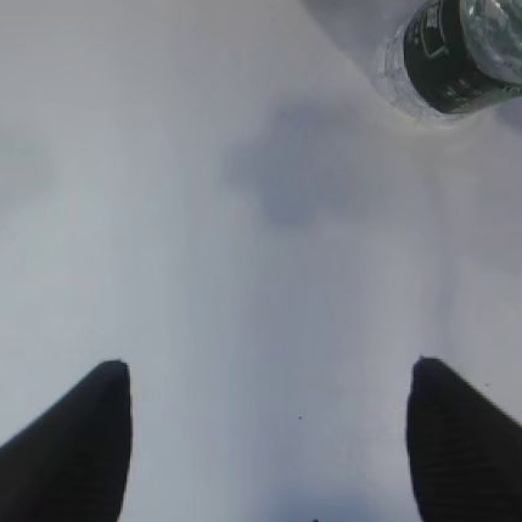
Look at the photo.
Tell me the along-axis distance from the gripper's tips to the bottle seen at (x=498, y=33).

Approx. 5.3 inches.

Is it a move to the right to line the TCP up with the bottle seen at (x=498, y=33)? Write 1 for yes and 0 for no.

1

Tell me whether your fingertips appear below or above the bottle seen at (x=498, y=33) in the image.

Below.

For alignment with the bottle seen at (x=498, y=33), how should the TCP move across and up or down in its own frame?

Right 3.3 inches and up 2.6 inches.

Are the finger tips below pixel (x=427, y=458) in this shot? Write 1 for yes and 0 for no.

0.

